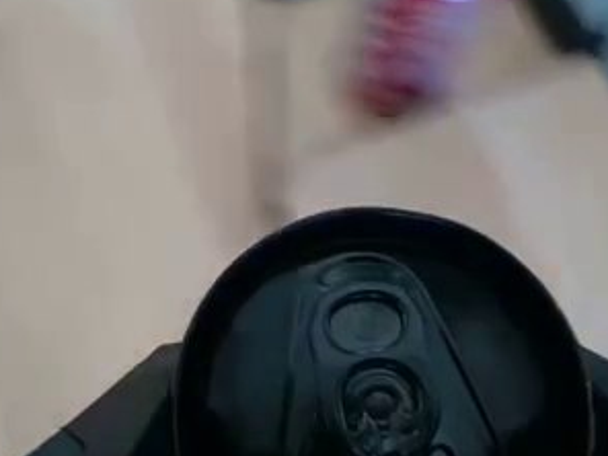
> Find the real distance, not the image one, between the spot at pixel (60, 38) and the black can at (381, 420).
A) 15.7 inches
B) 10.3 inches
A)
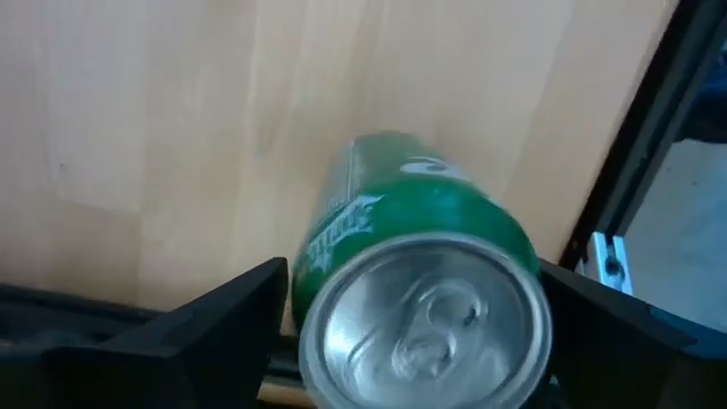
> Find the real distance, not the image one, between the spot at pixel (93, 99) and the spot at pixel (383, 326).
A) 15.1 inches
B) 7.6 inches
B)
